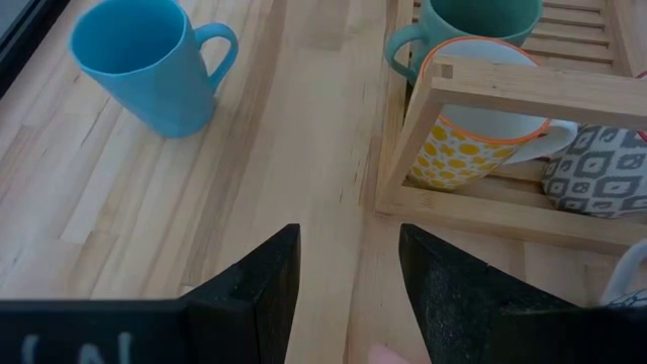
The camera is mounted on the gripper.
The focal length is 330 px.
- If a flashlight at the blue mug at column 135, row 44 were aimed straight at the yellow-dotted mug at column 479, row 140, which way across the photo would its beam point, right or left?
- right
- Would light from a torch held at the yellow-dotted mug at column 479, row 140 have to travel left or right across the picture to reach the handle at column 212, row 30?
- left
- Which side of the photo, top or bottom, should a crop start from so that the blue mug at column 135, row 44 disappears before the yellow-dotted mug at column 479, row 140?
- top
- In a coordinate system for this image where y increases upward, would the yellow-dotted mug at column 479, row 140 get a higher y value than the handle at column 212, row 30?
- no
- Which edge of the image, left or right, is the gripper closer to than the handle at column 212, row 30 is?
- right
